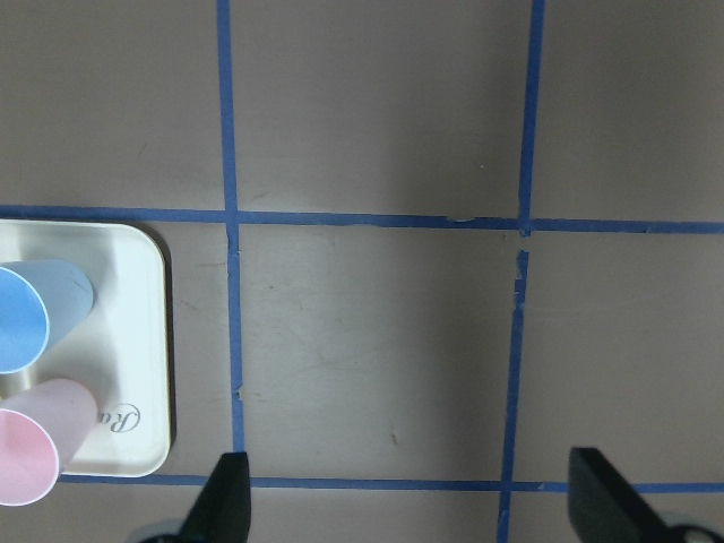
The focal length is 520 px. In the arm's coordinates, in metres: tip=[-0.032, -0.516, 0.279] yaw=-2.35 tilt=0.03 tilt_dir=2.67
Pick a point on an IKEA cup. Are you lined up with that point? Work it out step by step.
IKEA cup: pixel (49, 419)
Where the gripper would land: (378, 293)
Error right in the picture ≈ -0.246 m
Error up in the picture ≈ -0.077 m
Picture right, in the arm's axes = (cos(yaw), sin(yaw)) = (cos(-2.35), sin(-2.35)) = (-0.703, -0.711)
Picture up, in the arm's axes = (-sin(yaw), cos(yaw)) = (0.711, -0.703)
Move = error right × picture right + error up × picture up = -0.246 × (-0.703, -0.711) + (-0.077) × (0.711, -0.703) = (0.118, 0.229) m
Target = tip + move = (-0.032, -0.516) + (0.118, 0.229) = (0.086, -0.287) m
Distance to move = √(0.118² + 0.229²) = 0.258 m
Lined up (within 0.02 m)? 0.258 ≥ 0.02, so no
